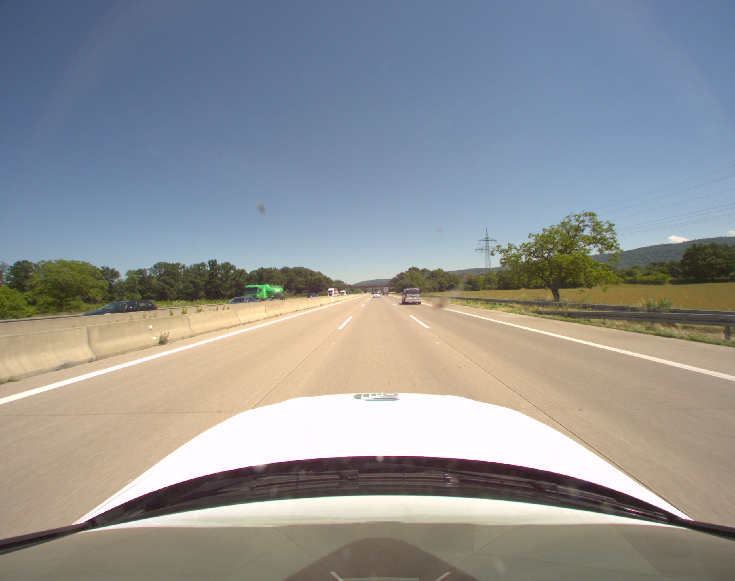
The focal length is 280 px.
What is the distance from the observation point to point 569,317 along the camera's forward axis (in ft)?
44.7

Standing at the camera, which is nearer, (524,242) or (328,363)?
(328,363)

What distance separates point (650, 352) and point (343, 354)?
7318 millimetres

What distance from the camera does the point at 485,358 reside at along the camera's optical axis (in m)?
6.14

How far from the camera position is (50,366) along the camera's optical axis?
18.5 feet

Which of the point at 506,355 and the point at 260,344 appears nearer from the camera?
the point at 506,355

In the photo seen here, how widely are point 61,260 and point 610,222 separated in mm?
88989

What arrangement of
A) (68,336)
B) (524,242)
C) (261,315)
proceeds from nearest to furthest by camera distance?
(68,336) < (261,315) < (524,242)

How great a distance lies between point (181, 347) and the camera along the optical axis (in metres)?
8.11

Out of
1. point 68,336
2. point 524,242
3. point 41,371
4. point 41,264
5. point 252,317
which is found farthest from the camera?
point 41,264

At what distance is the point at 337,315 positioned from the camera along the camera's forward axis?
1808cm

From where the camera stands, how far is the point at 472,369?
5.28 metres

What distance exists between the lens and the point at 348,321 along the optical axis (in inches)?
568

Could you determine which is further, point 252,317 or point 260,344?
point 252,317

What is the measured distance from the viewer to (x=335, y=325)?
1290 centimetres

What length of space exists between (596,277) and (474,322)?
23.8m

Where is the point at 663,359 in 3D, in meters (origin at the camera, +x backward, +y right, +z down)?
(-5.84, 6.18, 1.48)

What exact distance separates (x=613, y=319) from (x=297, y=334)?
1280 centimetres

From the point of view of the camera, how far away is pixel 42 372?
5524 mm

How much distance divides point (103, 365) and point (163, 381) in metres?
2.59

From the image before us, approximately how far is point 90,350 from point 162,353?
1.39m

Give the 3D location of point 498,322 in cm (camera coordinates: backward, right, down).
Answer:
(-1301, 596, 157)

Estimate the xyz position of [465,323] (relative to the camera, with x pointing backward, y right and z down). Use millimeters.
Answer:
(-12974, 4385, 1594)
